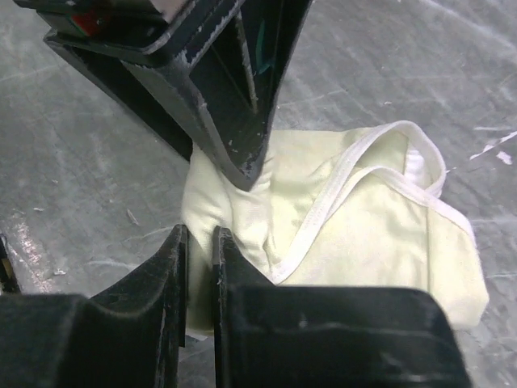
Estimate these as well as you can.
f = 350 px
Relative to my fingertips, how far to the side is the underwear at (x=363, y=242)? Right: 2.9 in
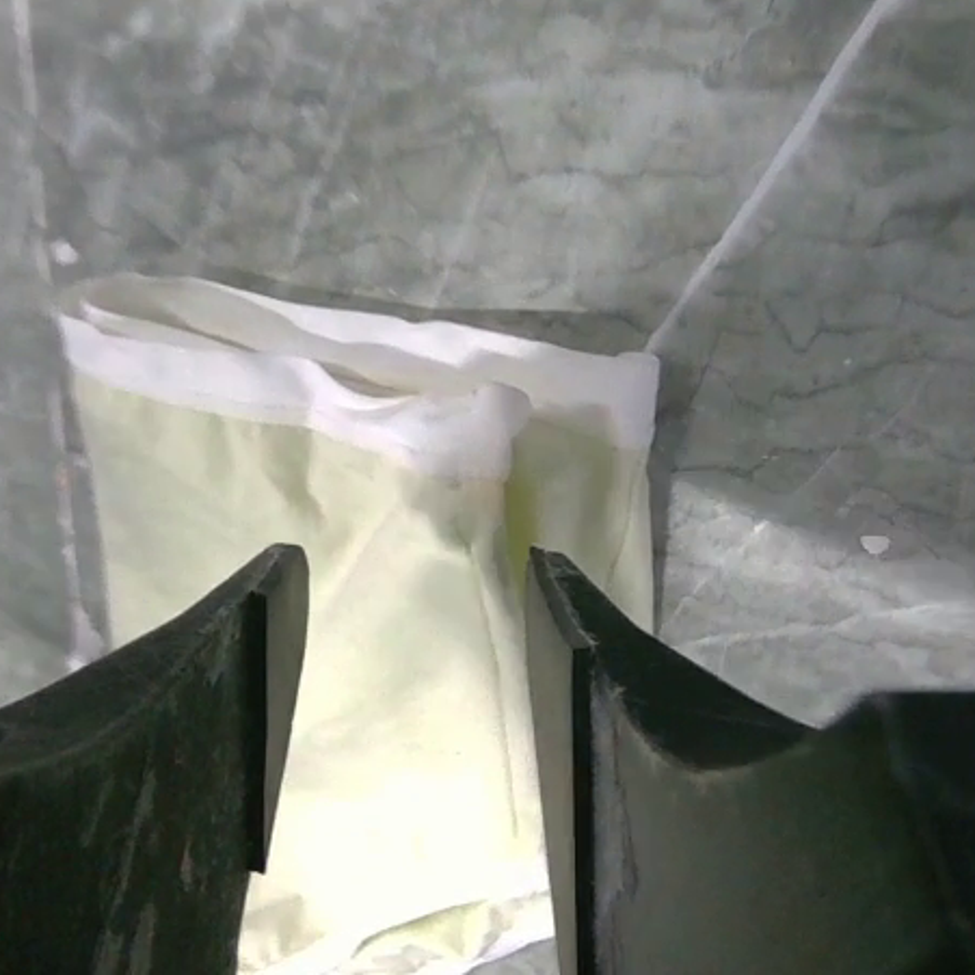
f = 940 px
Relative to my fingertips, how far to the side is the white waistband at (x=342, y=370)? Left: 0.7 in
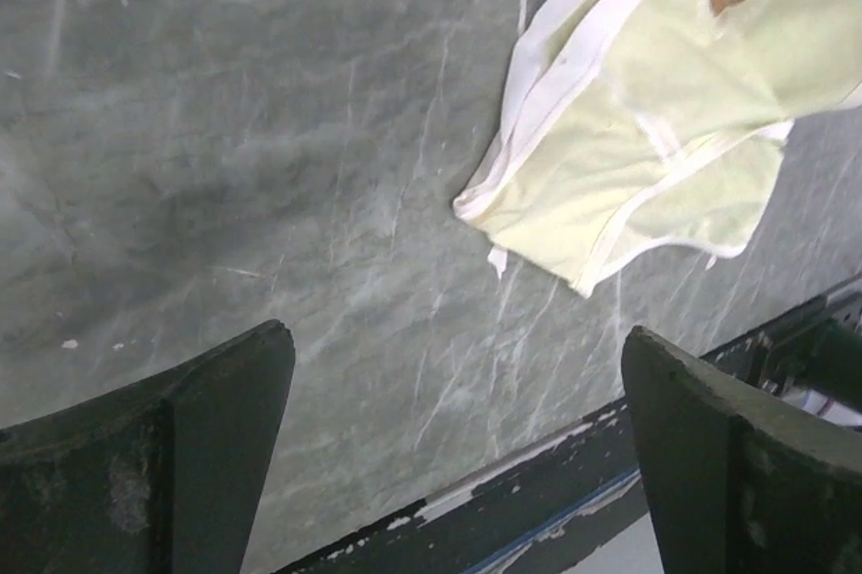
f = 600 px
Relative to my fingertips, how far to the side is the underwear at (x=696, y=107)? Right: 3.9 in
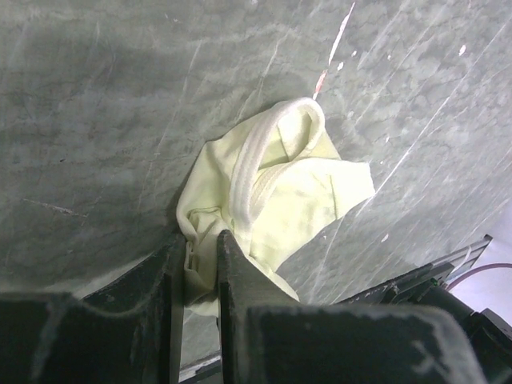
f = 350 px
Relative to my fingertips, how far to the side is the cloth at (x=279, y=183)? Right: 1.3 in
